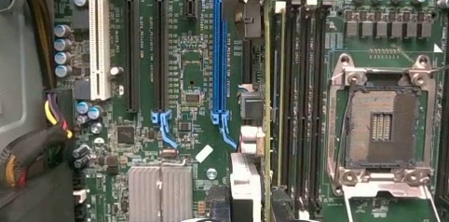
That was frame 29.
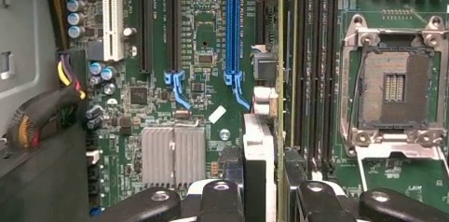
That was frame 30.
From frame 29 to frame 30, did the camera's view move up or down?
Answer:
down
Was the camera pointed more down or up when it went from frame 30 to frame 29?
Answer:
up
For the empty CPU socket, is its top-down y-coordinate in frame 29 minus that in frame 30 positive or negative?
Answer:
positive
